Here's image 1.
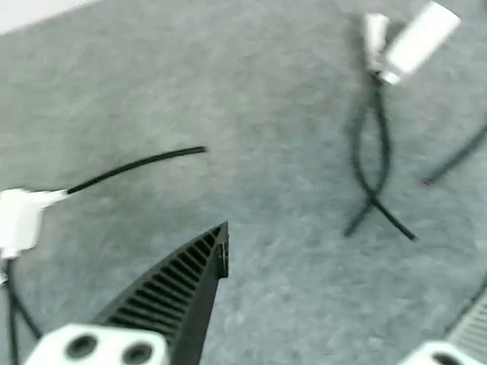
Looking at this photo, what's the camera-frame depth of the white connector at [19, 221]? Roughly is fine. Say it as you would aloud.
Eleven inches
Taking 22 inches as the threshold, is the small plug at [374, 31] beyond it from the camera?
No
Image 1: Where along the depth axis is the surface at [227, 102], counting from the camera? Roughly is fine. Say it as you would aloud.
Eleven inches
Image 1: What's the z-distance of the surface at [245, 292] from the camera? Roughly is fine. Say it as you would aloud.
Nine inches
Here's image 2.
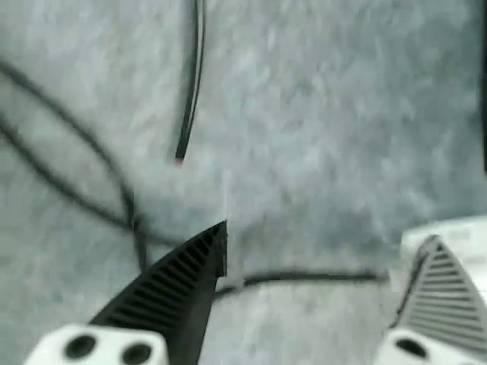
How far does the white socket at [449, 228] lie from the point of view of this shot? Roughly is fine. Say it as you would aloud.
Five inches
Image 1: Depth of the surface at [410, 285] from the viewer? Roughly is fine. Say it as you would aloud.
Eight inches
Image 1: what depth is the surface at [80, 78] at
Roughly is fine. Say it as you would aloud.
Thirteen inches
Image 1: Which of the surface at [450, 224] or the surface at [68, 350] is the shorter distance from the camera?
The surface at [68, 350]
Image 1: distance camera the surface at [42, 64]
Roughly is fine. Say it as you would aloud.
Fourteen inches
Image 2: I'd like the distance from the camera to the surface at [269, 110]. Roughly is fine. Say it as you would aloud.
Five inches
